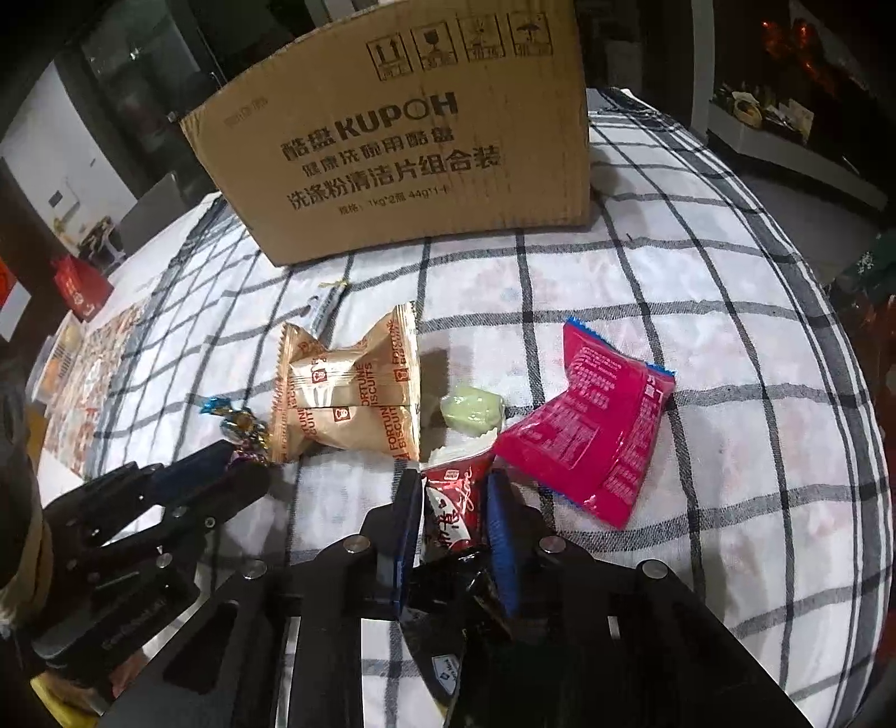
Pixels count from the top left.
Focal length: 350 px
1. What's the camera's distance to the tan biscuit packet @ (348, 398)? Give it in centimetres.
13.1 cm
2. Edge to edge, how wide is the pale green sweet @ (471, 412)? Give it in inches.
0.8 in
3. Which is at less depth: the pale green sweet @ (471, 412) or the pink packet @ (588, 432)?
the pink packet
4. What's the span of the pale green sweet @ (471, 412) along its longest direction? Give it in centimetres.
2.8 cm
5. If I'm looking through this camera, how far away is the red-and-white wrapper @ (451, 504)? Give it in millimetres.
108 mm
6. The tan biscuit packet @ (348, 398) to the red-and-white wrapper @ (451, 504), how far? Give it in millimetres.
57 mm
